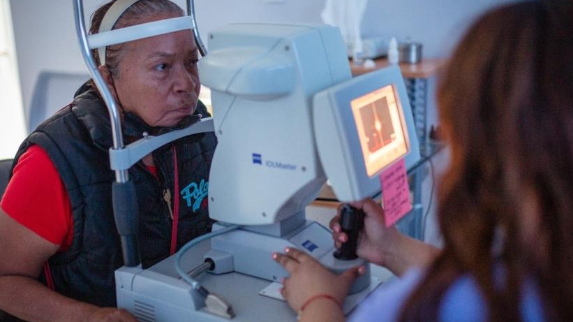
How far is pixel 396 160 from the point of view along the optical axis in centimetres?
92

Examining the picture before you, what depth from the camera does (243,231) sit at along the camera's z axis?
104cm

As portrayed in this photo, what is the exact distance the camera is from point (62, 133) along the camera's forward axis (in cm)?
113

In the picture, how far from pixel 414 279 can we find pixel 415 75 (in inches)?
59.5

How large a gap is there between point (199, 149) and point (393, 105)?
0.54m

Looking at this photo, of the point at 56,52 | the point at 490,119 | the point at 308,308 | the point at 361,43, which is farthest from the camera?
the point at 56,52

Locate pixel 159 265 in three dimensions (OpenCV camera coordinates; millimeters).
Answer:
(-227, 187, 1057)

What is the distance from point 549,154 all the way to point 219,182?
595 millimetres

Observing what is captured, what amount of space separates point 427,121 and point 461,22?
5.78 ft

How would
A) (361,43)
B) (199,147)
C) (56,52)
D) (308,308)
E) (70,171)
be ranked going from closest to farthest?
1. (308,308)
2. (70,171)
3. (199,147)
4. (361,43)
5. (56,52)

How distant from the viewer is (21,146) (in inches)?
45.3

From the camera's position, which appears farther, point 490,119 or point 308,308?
point 308,308

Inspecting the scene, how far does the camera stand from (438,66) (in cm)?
62

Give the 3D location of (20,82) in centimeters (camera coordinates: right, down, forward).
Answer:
(-156, -46, 346)

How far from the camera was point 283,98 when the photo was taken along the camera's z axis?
874 mm

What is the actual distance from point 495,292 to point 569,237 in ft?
0.26

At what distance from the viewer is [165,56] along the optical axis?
3.87 ft

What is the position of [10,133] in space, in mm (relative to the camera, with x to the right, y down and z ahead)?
(-1873, -190, 4012)

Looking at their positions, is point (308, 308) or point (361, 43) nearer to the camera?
point (308, 308)

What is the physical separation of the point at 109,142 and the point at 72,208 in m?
0.14

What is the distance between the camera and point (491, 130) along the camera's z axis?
0.55m

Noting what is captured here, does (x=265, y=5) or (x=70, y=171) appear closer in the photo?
(x=70, y=171)

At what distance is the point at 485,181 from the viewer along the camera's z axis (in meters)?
0.56
